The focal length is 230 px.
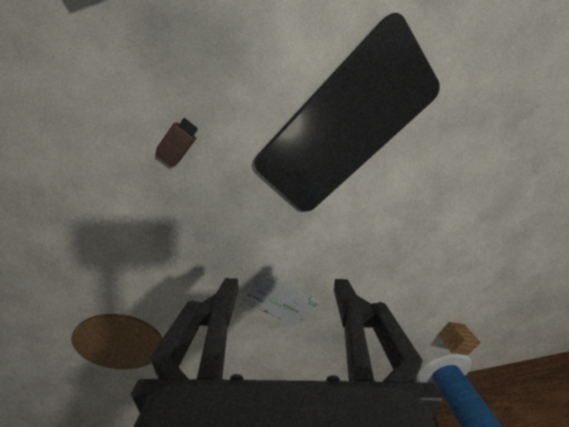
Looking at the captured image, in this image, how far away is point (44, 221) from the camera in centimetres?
21.2

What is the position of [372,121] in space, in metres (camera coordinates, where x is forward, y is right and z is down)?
(0.192, 0.074, -0.077)

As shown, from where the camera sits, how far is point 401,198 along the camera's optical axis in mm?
238

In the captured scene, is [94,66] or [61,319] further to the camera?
[61,319]

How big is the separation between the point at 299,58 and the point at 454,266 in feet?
0.976

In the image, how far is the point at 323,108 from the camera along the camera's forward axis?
18.4 centimetres

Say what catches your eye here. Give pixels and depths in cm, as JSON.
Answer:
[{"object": "coaster", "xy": [116, 341], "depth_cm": 28.6}, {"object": "plug", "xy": [176, 142], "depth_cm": 18.3}, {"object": "block", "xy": [458, 338], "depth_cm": 32.2}, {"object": "phone", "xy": [351, 115], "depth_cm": 18.8}]

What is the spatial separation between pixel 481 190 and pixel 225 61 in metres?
0.278

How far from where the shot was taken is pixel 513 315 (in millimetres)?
350

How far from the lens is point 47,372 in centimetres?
30.5

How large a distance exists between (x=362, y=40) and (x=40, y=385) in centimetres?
56.0

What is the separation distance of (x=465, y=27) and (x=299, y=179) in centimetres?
17.1

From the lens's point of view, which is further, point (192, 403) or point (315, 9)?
point (315, 9)

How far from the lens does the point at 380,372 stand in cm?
38.7

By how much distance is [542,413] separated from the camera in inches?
15.17

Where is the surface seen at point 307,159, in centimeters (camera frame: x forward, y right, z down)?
(20.1, 2.0, -4.8)

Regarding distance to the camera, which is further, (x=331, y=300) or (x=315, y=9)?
(x=331, y=300)

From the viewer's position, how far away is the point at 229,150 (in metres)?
0.199
